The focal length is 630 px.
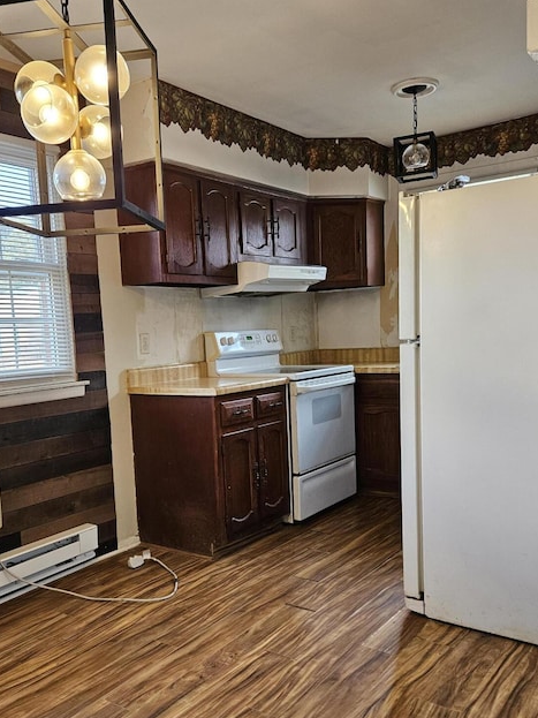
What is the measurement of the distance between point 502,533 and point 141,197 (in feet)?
7.77

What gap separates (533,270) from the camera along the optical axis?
2294mm

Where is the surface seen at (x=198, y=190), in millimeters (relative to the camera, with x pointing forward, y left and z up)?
(3659, 405, 957)

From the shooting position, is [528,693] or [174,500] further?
[174,500]

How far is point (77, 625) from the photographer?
8.46 feet

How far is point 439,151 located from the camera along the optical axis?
4833 mm

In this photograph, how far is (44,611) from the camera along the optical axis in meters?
2.72

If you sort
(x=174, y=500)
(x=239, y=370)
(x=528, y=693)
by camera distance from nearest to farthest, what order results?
(x=528, y=693), (x=174, y=500), (x=239, y=370)

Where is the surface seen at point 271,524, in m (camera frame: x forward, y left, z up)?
(3.69, -0.01, -0.98)

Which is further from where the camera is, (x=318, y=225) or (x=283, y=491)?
(x=318, y=225)

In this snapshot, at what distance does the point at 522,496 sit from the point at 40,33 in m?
2.10

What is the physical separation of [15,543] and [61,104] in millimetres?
2276

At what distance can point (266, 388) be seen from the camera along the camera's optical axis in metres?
3.61

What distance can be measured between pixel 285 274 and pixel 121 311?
107 cm

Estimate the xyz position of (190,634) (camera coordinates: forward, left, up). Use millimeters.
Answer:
(2474, 316, -1112)

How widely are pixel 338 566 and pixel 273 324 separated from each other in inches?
82.9

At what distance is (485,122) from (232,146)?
6.01ft

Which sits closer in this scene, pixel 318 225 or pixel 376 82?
pixel 376 82

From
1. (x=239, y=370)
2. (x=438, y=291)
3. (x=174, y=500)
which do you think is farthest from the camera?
(x=239, y=370)

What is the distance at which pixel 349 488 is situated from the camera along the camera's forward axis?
4.26 m

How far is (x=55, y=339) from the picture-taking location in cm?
315

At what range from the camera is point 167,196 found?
137 inches

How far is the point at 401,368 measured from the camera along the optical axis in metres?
2.64
